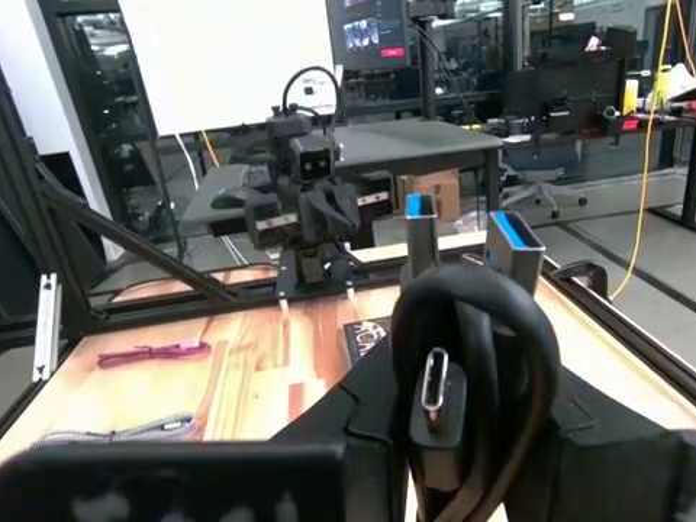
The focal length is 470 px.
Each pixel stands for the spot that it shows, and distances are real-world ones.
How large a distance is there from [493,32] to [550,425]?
3.882m

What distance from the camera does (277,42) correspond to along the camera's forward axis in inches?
113.37

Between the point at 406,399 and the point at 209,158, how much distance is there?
331.1 cm

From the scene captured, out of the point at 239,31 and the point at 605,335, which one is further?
the point at 239,31

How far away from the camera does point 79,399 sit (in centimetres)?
60.5

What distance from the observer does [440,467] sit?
73 mm

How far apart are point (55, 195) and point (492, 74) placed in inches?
134.89

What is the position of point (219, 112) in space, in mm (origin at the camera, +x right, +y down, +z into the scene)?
(-776, -913, 2995)

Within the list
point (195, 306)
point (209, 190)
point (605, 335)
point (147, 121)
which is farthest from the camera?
point (147, 121)

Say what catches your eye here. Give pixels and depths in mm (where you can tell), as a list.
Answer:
- silver plug [432, 383]: 74 mm
- black coiled cable [473, 379]

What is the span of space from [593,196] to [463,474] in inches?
154.11

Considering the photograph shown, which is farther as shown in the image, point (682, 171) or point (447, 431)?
point (682, 171)

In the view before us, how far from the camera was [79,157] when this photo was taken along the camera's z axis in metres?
3.350

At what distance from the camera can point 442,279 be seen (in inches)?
2.79

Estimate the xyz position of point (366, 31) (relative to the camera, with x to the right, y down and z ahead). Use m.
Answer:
(0.048, -0.581, 1.190)

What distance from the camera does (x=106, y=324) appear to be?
0.756 m

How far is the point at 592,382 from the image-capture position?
48.8 centimetres

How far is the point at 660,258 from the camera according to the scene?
244.2 centimetres
